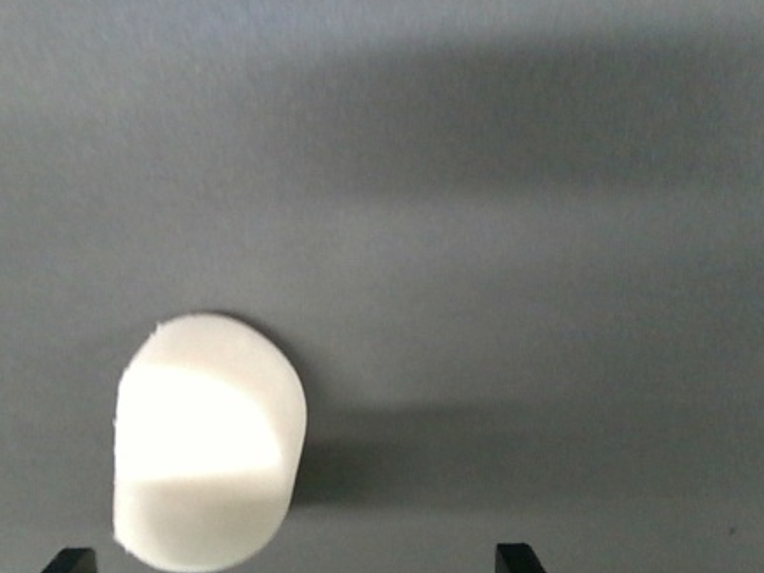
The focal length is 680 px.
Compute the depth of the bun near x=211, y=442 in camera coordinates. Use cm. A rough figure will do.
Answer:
Roughly 16 cm
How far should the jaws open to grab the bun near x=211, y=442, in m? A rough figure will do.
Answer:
Roughly 0.05 m
